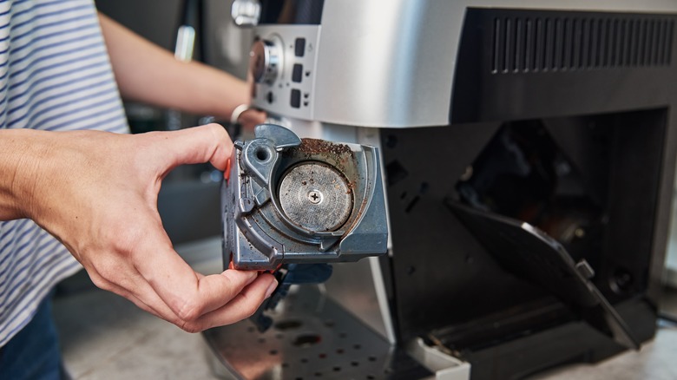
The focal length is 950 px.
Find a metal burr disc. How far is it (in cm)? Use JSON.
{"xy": [315, 197], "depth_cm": 51.7}
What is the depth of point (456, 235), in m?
0.68
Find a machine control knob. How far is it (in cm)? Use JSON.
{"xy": [265, 61], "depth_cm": 64.5}
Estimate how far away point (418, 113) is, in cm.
58.7
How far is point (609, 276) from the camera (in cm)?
77.4
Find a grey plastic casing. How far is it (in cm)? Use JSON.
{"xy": [270, 221], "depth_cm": 50.5}
